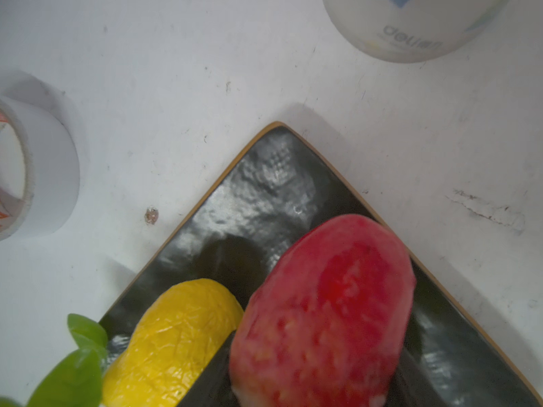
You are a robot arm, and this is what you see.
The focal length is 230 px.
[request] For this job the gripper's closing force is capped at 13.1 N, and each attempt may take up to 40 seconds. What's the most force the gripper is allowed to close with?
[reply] 13.1 N
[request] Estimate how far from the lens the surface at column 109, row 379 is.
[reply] 4.3 in.
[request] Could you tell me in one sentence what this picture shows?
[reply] A red fruit-like object and a bumpy yellow one sit at a dark, glossy tray on a white surface, with a roll of tape, a pale container and some green leaves around the edges.
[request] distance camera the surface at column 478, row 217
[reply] 4.3 in.
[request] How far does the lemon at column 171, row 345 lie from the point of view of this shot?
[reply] 4.0 in.
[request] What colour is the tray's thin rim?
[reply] Golden brown
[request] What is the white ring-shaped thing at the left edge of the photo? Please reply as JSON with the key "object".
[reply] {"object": "roll of tape"}
